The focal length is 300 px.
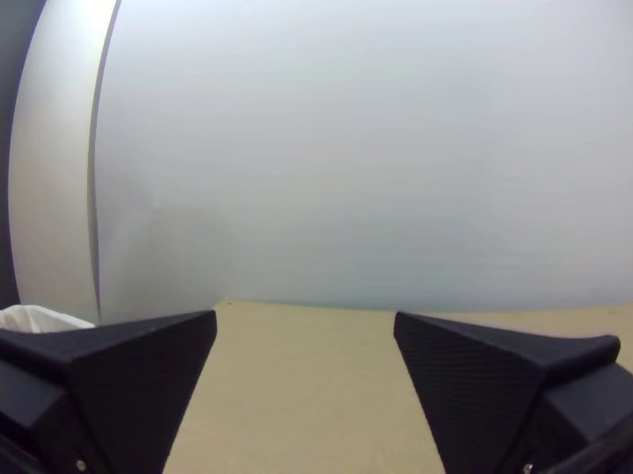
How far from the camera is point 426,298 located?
57.2 centimetres

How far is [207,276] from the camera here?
0.598 meters

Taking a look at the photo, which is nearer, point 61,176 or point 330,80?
point 330,80

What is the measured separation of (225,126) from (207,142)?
0.048 m

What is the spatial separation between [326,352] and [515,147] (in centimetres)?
53.9

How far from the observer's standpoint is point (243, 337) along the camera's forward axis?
0.372 meters

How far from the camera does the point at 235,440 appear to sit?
19.9 cm

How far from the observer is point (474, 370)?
0.201 ft

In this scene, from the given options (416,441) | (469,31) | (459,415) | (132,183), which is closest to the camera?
(459,415)

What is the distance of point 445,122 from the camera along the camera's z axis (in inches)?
20.24

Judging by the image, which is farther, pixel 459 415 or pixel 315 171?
pixel 315 171

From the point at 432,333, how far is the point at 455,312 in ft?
1.860

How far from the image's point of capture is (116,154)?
1.867 feet

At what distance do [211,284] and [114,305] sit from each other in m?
0.310

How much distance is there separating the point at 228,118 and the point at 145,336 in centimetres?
55.1

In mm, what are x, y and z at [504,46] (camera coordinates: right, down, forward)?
(408, -409, 463)

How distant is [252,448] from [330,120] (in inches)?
20.14

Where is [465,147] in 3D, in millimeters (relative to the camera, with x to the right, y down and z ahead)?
(290, -173, 521)

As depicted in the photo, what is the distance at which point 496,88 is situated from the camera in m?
0.488

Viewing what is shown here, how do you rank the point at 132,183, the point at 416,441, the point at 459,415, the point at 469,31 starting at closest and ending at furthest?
1. the point at 459,415
2. the point at 416,441
3. the point at 469,31
4. the point at 132,183

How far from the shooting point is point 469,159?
52.5cm

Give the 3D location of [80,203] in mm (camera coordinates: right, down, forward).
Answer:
(-607, -91, 607)
